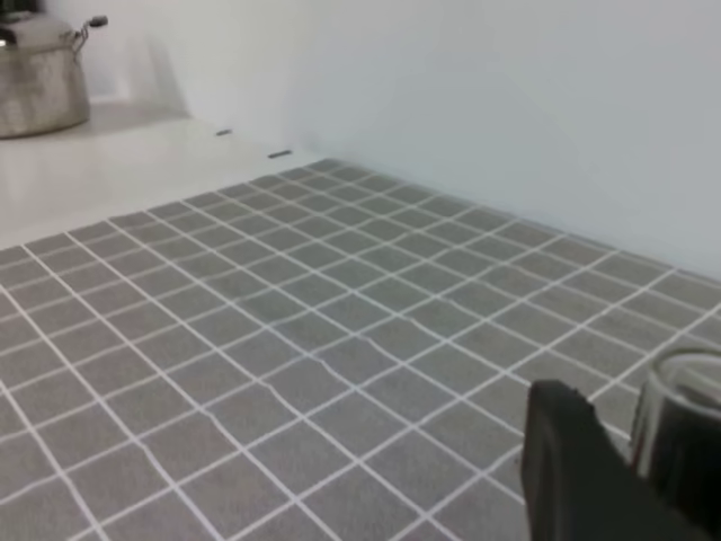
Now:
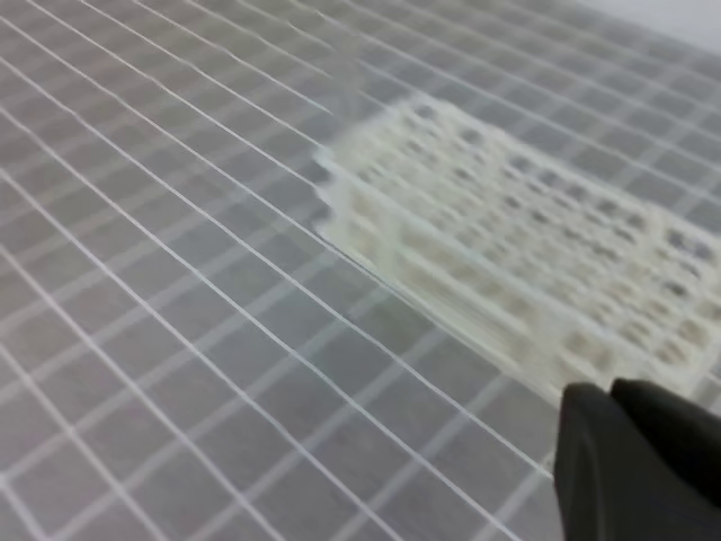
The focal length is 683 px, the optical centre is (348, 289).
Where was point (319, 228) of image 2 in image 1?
out of view
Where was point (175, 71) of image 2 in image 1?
[189, 436]
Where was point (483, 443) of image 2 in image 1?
out of view
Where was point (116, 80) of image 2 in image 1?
[89, 453]
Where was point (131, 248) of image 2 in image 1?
out of view
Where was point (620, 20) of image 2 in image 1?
out of view
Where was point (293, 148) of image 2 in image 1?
out of view
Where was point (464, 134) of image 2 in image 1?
out of view
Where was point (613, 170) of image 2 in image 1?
out of view
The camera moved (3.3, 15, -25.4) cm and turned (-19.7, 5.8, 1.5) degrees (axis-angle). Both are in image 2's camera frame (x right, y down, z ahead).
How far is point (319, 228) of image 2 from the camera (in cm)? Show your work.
Match in image 1: out of view, so can't triangulate
Depth by eye ≈ 47.6 cm
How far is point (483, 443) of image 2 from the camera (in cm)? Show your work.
Match in image 1: out of view, so can't triangulate
Depth by eye ≈ 35.7 cm
